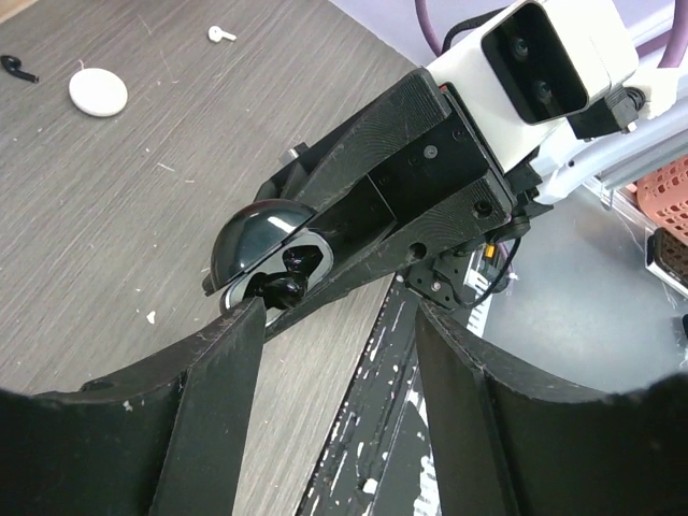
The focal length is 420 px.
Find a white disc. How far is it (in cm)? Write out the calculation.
Pixel: (99, 94)
Endpoints: (98, 69), (98, 116)
Apparent size = 116 - 69 = 47 px
True size: about 4.7 cm
Depth = focal length * true size / apparent size = 420 * 4.7 / 47 = 42.0 cm
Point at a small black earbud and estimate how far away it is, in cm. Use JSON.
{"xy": [15, 67], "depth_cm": 39.0}
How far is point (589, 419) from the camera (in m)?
0.046
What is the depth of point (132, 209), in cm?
39.1
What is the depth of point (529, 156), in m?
0.279
